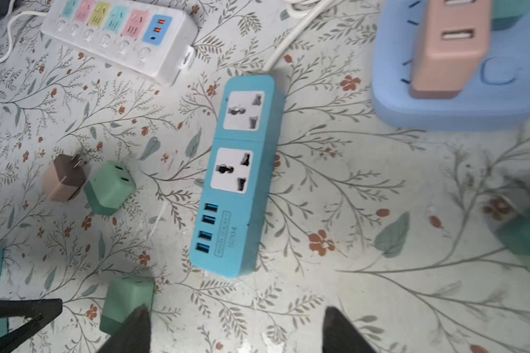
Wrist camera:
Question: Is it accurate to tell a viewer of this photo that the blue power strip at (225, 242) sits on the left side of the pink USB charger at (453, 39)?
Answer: yes

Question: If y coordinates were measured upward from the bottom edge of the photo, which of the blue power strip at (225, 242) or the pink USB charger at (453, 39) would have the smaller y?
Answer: the blue power strip

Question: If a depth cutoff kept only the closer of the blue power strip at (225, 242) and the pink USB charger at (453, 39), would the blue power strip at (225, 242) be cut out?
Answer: yes

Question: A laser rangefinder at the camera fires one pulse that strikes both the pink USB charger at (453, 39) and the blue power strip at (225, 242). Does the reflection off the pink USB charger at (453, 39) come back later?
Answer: no

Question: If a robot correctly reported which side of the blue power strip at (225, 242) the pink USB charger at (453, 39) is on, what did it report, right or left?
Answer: right

